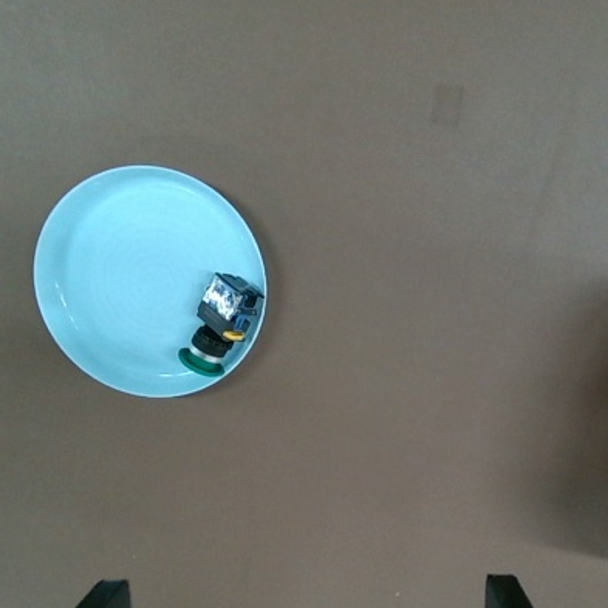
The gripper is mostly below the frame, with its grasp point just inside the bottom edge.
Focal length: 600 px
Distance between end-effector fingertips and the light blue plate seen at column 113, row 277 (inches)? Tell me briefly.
roughly 15.6 inches
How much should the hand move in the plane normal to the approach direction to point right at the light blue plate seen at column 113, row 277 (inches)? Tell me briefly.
Shift 7.2 inches to the left and 4.0 inches up.
